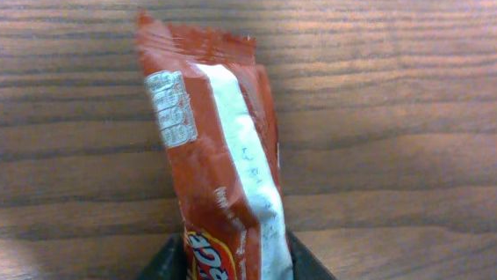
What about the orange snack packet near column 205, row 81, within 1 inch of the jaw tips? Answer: No.
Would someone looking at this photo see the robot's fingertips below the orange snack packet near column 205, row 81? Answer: Yes.
